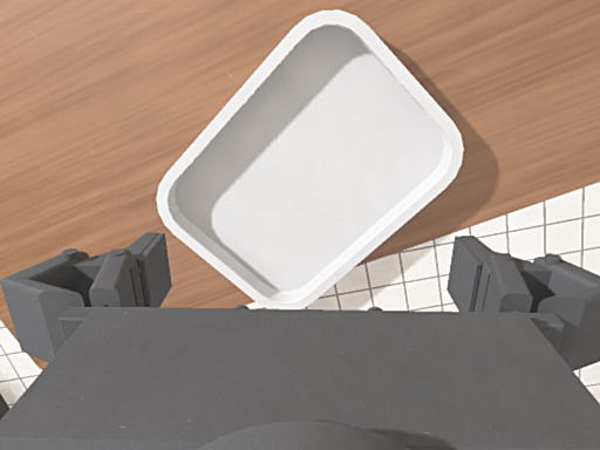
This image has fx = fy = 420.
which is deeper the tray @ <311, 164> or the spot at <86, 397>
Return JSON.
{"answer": "tray @ <311, 164>"}
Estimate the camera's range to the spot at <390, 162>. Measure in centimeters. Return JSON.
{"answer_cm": 25.9}
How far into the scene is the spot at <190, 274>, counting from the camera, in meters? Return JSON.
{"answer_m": 0.296}
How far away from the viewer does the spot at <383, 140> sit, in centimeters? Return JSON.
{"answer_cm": 25.4}
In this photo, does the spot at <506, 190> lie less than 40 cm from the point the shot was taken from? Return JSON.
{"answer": true}
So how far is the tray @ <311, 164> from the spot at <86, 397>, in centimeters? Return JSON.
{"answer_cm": 20.2}
